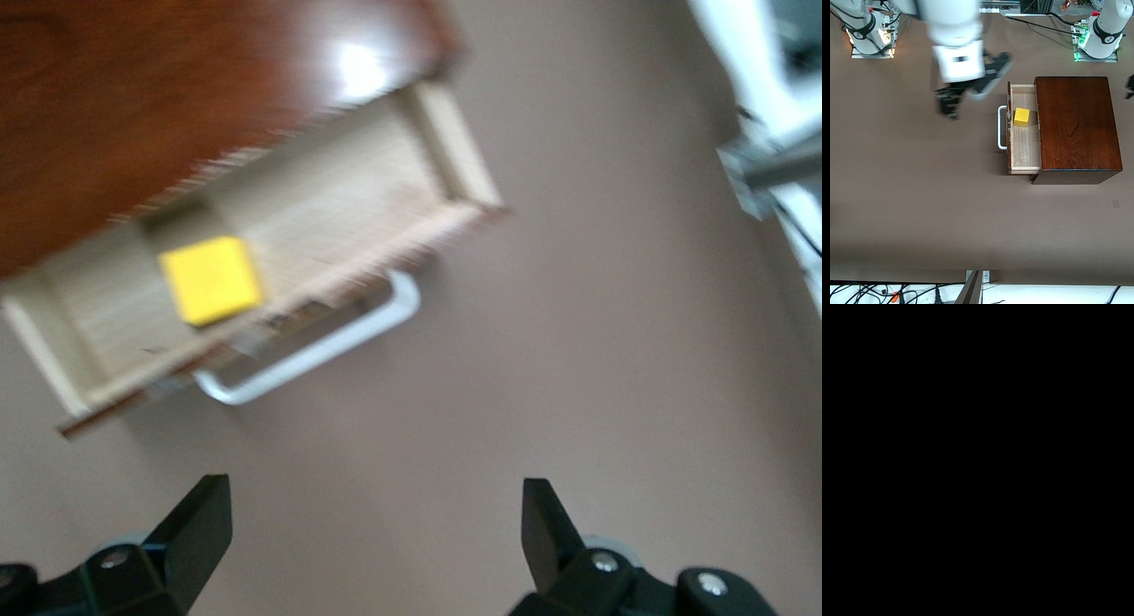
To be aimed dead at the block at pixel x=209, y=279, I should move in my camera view up.
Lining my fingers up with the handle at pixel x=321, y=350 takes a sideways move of 5.6 cm to the left.
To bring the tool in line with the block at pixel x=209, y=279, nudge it left.
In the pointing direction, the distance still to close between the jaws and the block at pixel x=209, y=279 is 16.6 cm.
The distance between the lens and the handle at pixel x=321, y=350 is 36.8 cm.
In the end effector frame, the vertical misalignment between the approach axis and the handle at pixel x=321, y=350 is 0.7 cm up.
